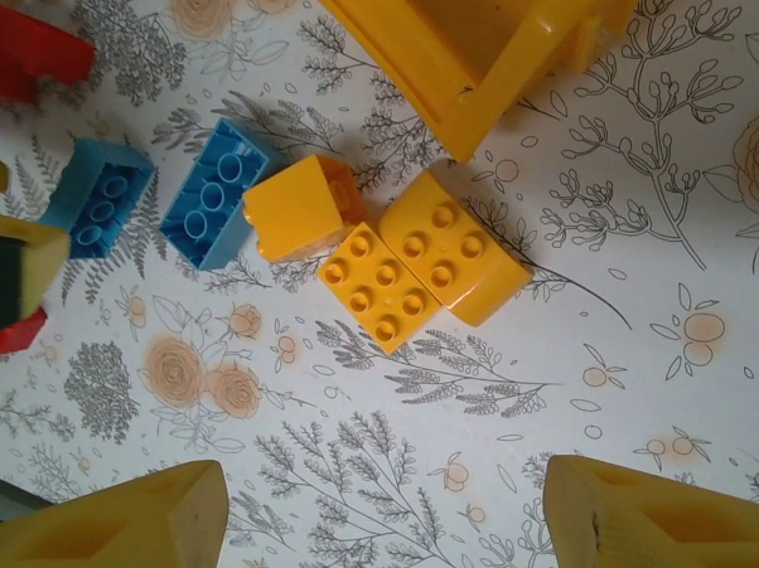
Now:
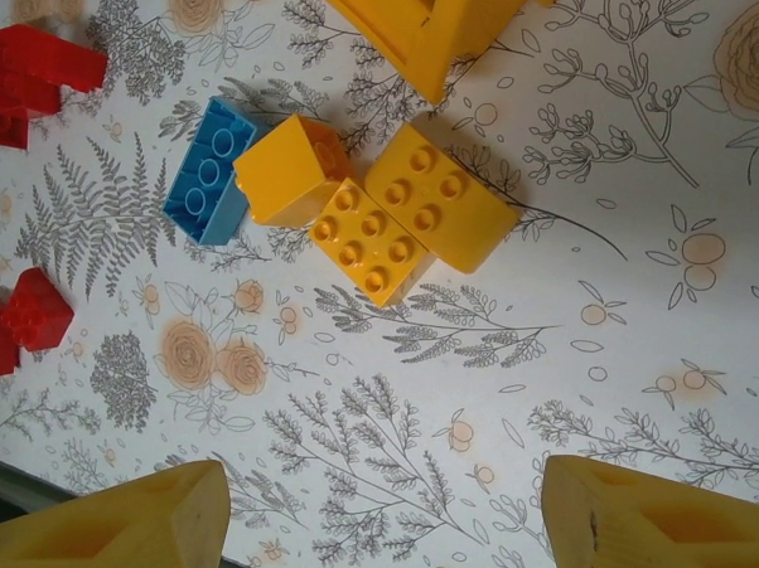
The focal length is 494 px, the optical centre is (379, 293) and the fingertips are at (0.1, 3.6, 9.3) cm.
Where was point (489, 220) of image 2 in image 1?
[504, 281]
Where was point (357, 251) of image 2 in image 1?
[368, 297]
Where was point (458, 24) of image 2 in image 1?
[505, 105]
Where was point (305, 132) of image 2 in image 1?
[323, 173]
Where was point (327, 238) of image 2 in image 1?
[338, 281]
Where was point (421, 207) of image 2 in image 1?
[438, 262]
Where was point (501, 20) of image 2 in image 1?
[533, 83]
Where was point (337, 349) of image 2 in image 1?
[336, 383]
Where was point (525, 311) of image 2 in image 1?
[528, 367]
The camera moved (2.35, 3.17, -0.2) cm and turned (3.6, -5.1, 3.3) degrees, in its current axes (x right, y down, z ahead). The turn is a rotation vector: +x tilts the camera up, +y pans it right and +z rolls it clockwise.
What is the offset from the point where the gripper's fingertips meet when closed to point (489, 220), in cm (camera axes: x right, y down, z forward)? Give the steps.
Same point in image 1: (504, 281)
Lens distortion: small
With the camera's turn undone = (504, 281) rotated by (-3.6, 5.1, -3.3) degrees = (552, 303)
Parallax in y = 303 - 220 = 83 px
Pixels from centre = 303 - 293 = 10 px
Depth = (focal length × move down - pixels from centre × move ahead) / parallax = (494 × 3.17 - 10 × (-0.2)) / 83 = (1565.98 - (-2)) / 83 = 1567.98 / 83 = 18.9 cm
Right of the camera = (x - centre x) × depth / focal length = (489 - 379) × 18.9 / 494 = 4.2 cm
Down from the camera = (y - centre y) × depth / focal length = (220 - 293) × 18.9 / 494 = -2.8 cm
From the fingertips = (right, down, depth) - fingertips = (4.2, -2.8, 18.9) - (0.1, 3.6, 9.3) = (4.1, -6.4, 9.6) cm
Between the fingers? no
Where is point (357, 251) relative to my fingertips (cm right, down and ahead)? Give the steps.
Same point in image 1: (368, 297)
Lens distortion: small
With the camera's turn undone = (368, 297) rotated by (-3.6, 5.1, -3.3) degrees = (413, 327)
Parallax in y = 327 - 251 = 76 px
Pixels from centre = 327 - 293 = 34 px
Depth = (focal length × move down - pixels from centre × move ahead) / parallax = (494 × 3.17 - 34 × (-0.2)) / 76 = (1565.98 - (-6.8)) / 76 = 1572.78 / 76 = 20.7 cm
Right of the camera = (x - centre x) × depth / focal length = (357 - 379) × 20.7 / 494 = -0.9 cm
Down from the camera = (y - centre y) × depth / focal length = (251 - 293) × 20.7 / 494 = -1.8 cm
From the fingertips = (right, down, depth) - fingertips = (-0.9, -1.8, 20.7) - (0.1, 3.6, 9.3) = (-1.0, -5.4, 11.4) cm
Between the fingers? no
